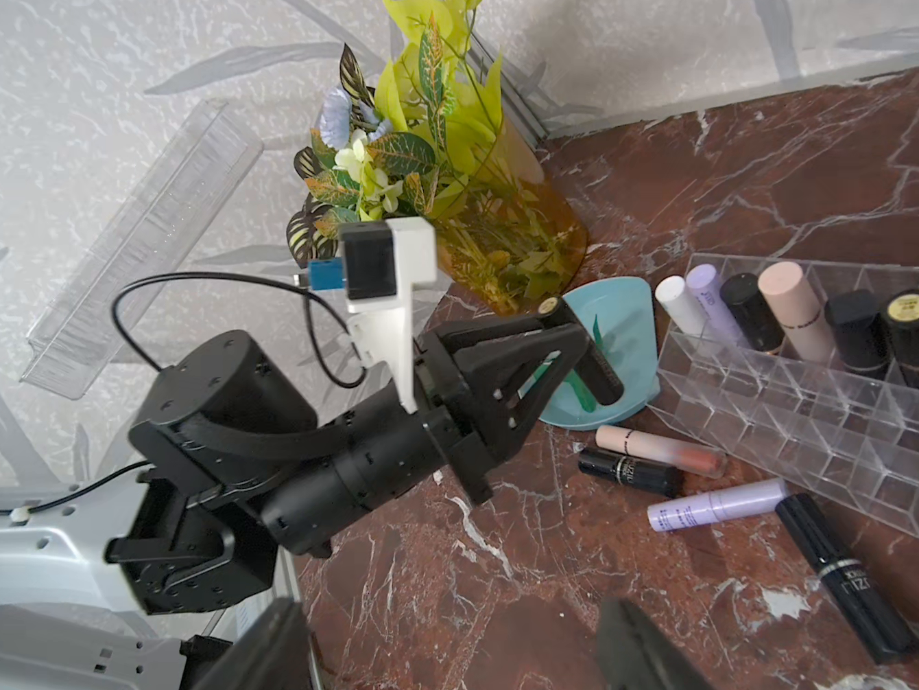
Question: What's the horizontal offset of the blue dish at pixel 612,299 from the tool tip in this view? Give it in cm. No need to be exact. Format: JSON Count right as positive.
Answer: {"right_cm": 16}

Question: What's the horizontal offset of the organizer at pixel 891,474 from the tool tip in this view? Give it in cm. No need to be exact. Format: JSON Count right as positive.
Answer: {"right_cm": 23}

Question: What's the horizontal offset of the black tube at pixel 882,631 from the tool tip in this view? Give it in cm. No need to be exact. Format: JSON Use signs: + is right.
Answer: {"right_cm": 20}

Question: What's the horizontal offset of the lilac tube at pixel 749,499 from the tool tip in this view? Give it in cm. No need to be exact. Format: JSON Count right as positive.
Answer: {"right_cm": 18}

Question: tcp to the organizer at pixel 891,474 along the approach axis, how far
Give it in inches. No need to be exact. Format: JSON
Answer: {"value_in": 5}

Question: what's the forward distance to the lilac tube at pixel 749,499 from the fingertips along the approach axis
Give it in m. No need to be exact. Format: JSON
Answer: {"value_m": 0.15}

